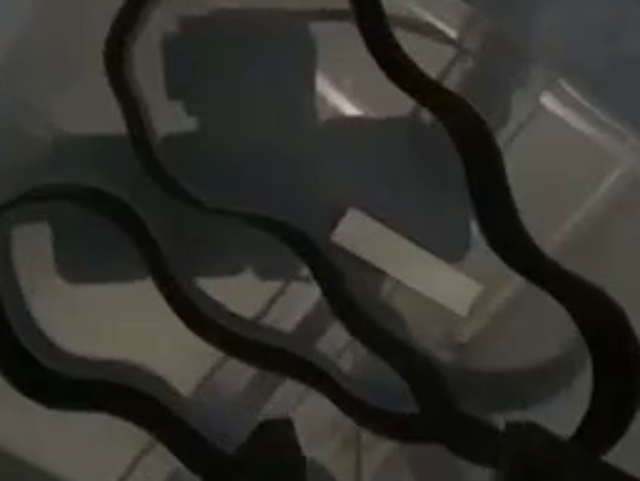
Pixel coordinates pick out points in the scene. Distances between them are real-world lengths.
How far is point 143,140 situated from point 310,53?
0.140 feet

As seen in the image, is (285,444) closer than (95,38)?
Yes

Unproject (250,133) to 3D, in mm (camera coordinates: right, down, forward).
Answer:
(-16, -24, 191)

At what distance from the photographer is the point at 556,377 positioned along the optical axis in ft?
0.70

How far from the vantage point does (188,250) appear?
0.641ft

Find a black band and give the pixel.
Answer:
(123,71)

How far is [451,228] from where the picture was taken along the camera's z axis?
7.89 inches

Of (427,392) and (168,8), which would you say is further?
(427,392)

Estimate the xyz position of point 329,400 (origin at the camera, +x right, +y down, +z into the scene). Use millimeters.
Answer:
(3, 41, 206)

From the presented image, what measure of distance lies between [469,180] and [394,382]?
5.5cm

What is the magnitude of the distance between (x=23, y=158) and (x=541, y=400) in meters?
0.14

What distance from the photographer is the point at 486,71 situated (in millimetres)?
194

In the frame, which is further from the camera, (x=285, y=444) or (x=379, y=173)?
(x=379, y=173)

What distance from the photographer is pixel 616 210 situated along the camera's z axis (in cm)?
20.4

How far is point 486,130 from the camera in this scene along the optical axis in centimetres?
19.5

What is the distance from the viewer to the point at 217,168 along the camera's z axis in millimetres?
192

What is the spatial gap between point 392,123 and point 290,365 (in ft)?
0.21

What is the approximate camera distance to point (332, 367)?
0.20 m
